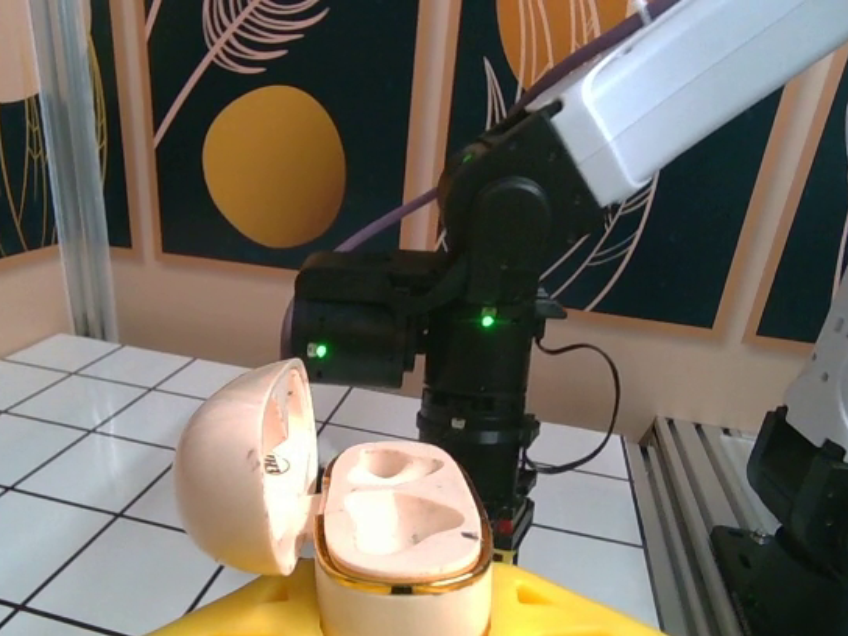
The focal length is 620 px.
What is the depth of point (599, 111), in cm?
26.1
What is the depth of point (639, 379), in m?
0.698
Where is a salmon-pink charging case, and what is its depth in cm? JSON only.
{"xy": [396, 522], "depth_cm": 7.8}
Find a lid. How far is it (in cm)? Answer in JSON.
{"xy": [248, 460], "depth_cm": 7.2}
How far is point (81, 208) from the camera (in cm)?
76.7
